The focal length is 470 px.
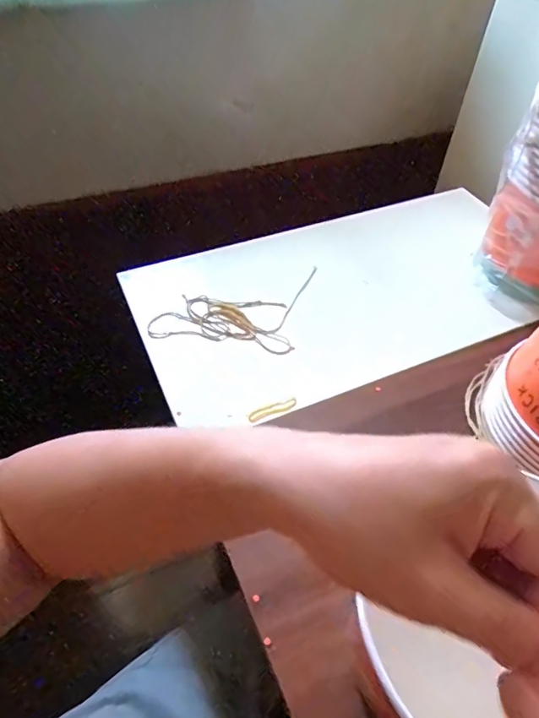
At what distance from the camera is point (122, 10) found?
54.1cm

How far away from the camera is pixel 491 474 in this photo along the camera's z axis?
160 mm

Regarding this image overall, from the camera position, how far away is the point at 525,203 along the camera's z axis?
0.52m

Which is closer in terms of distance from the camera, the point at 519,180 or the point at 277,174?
the point at 519,180

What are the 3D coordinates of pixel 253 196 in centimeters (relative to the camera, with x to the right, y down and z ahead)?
(-3.2, -31.6, 91.6)

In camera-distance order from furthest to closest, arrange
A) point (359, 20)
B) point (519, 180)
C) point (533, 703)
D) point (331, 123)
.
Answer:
point (331, 123) > point (359, 20) > point (519, 180) > point (533, 703)

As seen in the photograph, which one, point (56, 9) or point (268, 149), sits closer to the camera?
point (56, 9)

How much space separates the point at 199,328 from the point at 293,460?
0.39 meters

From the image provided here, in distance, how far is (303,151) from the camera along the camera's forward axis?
953 mm

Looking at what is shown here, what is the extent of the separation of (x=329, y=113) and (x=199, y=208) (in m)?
0.34

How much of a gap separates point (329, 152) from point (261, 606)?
887 millimetres

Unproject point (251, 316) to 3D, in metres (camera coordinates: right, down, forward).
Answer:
(-0.022, -0.051, 0.563)

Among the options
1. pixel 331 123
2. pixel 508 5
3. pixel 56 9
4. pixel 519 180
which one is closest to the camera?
pixel 56 9

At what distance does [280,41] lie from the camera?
0.79 meters

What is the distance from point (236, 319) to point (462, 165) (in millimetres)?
627

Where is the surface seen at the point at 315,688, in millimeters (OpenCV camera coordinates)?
(32, 228, 326)

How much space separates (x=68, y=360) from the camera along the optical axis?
42.6 cm

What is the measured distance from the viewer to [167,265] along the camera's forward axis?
631mm

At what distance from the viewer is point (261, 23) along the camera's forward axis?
75.1 cm

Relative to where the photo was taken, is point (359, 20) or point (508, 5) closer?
point (508, 5)

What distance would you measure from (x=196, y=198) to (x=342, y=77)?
37.9 cm

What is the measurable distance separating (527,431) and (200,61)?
2.234 ft

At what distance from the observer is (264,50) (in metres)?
0.79
